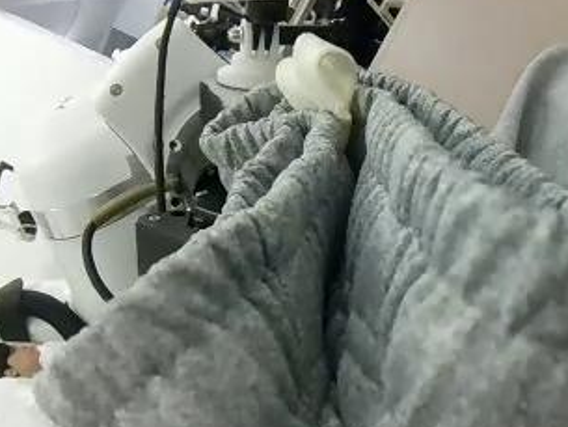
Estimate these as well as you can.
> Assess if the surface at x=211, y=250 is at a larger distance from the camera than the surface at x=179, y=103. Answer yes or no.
No
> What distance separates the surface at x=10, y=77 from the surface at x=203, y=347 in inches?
Roughly 166.2 inches
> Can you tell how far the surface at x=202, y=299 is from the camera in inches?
Roughly 3.5 inches
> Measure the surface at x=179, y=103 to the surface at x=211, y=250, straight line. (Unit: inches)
Roughly 9.5 inches
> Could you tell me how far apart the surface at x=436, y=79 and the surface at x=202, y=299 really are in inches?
Roughly 17.2 inches
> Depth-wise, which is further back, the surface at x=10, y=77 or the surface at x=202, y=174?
The surface at x=10, y=77
